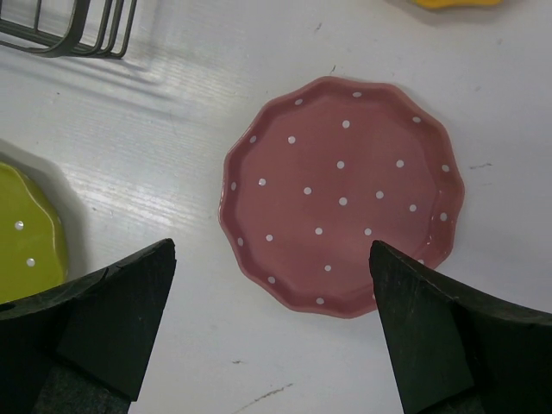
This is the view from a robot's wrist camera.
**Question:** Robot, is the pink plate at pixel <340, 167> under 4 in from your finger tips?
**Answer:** No.

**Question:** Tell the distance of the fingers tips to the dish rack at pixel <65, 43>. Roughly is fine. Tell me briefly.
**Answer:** Close to 6 in.

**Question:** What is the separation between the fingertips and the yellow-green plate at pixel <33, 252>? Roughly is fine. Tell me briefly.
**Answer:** Estimated at 11 in.

